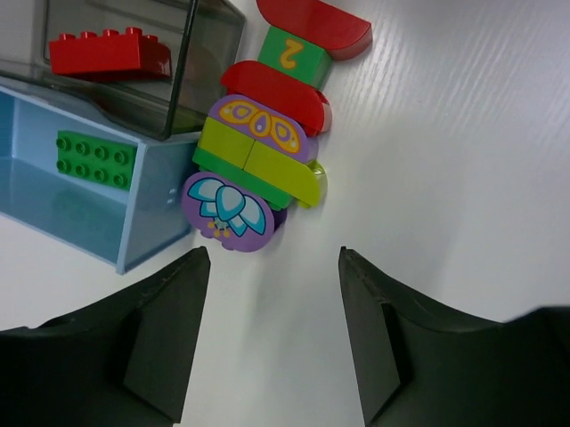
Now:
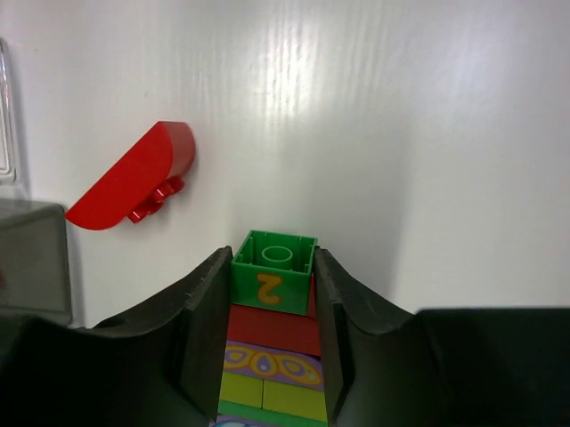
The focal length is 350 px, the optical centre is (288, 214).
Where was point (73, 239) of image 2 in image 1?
[241, 50]
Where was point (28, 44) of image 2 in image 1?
out of view
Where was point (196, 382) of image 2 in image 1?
on the gripper
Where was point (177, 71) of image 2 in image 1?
out of view
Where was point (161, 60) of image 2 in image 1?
out of view
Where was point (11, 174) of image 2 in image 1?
out of view
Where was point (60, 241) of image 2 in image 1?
[234, 44]
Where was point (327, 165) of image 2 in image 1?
[502, 19]
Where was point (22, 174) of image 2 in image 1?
out of view
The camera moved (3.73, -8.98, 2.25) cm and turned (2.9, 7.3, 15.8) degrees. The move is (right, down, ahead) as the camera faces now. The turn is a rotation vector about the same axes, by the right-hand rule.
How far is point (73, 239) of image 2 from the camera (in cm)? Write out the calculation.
Same point in image 1: (241, 50)
Lens distortion: small
Without the rotation = (241, 50) rotated by (-2.9, -7.3, -15.8) degrees = (155, 91)
Shift in y = 91 - 239 = -148 px
Pixels from centre = 91 - 214 = -123 px
Depth = (focal length * move down - pixels from centre * move ahead) / shift = (350 * (-8.98) - (-123) * 2.25) / (-148) = (-3143 - (-276.75)) / (-148) = -2866.25 / (-148) = 19.4 cm
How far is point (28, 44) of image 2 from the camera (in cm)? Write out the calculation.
Same point in image 1: out of view, so can't triangulate
Estimated depth ≈ 16.8 cm
